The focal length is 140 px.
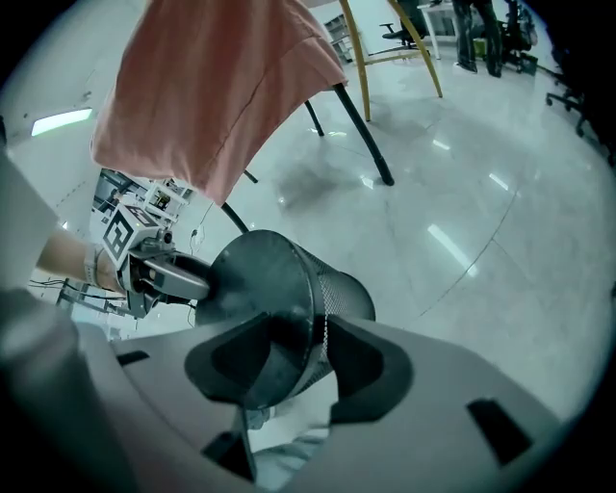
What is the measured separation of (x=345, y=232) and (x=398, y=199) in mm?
181

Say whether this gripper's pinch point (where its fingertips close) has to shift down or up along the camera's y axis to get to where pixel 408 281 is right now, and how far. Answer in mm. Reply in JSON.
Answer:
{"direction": "down", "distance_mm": 27}

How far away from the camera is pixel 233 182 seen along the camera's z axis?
1.129ft

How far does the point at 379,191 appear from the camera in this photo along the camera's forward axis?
15.60 inches

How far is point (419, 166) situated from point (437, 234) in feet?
0.802

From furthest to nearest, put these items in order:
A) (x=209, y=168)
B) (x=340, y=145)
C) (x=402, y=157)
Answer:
1. (x=340, y=145)
2. (x=402, y=157)
3. (x=209, y=168)

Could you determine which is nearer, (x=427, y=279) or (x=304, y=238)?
(x=427, y=279)

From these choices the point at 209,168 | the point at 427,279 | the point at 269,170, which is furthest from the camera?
the point at 269,170

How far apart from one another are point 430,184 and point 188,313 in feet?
4.393

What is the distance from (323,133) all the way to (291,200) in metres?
0.499

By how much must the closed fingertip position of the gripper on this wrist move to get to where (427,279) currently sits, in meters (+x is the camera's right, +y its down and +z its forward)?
(0.276, 0.021, 0.144)

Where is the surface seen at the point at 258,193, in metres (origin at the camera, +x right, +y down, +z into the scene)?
(-0.249, -0.297, 0.784)

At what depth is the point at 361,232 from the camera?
0.378 meters

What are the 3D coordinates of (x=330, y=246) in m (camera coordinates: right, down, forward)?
(0.082, 0.003, 0.412)

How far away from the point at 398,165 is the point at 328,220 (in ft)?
1.001

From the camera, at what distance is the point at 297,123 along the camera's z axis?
103.1 centimetres

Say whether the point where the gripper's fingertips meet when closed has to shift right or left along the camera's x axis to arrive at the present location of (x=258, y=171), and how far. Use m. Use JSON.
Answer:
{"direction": "left", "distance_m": 0.300}

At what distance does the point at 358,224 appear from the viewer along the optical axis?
0.392 meters

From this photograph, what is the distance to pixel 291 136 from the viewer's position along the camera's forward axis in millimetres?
952

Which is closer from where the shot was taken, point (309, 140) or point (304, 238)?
point (304, 238)

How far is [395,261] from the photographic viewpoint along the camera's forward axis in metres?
0.304

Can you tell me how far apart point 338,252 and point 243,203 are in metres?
0.685

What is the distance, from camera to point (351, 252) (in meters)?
0.371

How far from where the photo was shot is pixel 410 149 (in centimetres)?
38.8

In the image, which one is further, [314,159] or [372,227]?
[314,159]

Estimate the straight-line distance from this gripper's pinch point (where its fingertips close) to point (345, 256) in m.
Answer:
0.296

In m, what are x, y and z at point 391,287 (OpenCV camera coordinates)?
(0.198, 0.094, 0.287)
